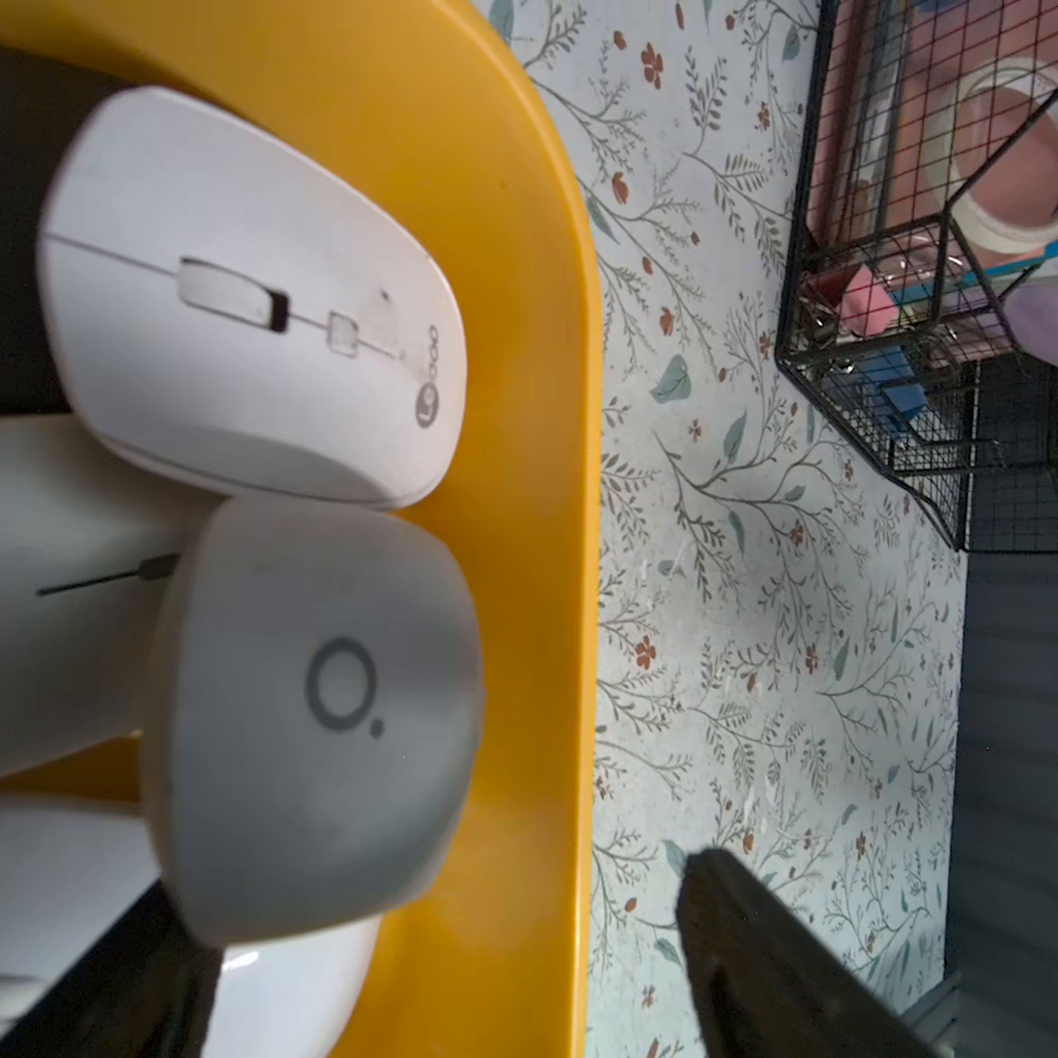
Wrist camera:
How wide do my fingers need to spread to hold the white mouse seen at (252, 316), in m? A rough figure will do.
About 0.06 m across.
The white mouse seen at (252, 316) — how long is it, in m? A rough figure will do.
Approximately 0.08 m.
